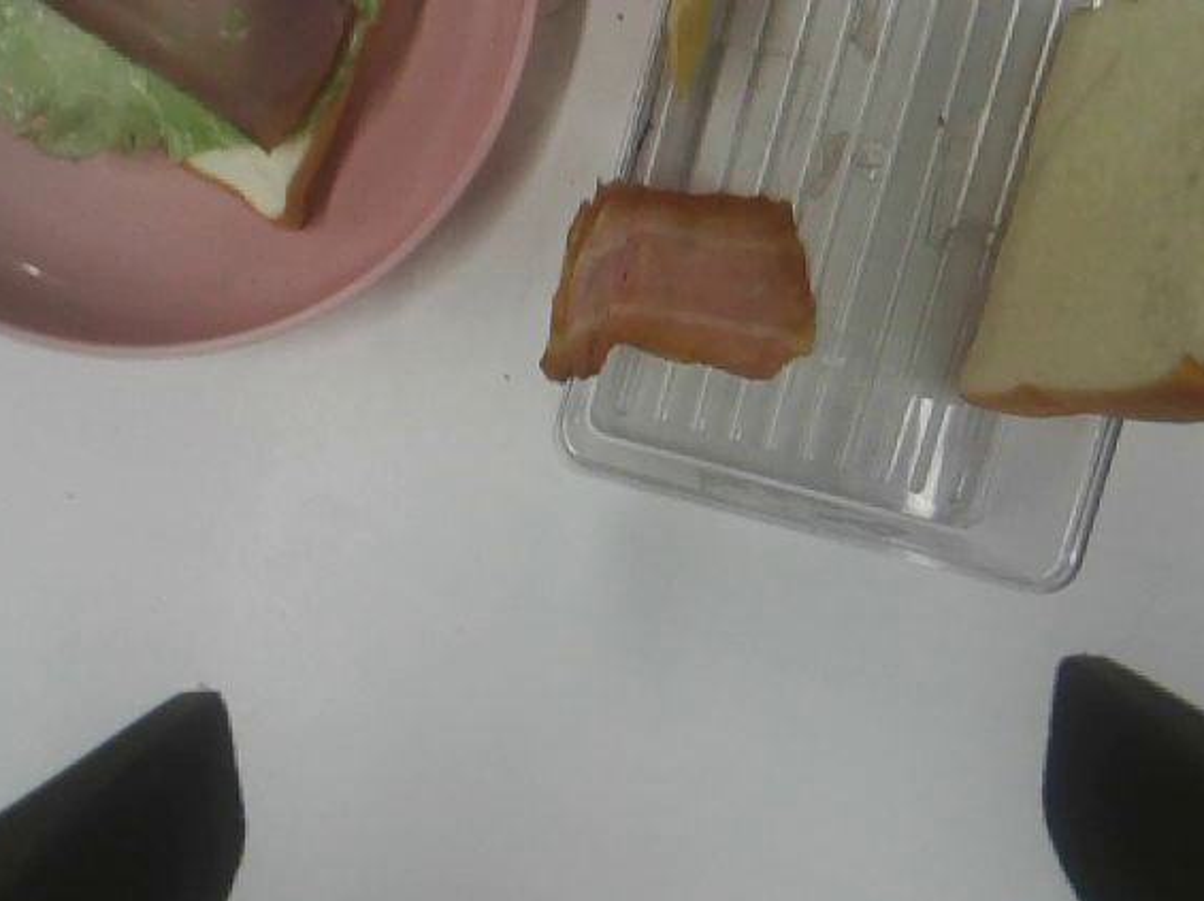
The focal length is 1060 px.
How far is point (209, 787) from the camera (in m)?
0.113
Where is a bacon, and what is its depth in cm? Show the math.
Location: (685, 277)
Edges: (678, 192), (678, 361)
Size in the image = 361 − 192 = 169 px
True size ≈ 4.6 cm
Depth = focal length × true size ÷ size in the image = 1060 × 4.6 ÷ 169 = 28.9 cm
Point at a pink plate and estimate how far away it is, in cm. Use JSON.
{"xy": [111, 254], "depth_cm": 29.2}
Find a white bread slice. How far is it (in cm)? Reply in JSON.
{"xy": [1149, 286], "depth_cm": 22.0}
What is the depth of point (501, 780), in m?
0.318
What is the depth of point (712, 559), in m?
0.313
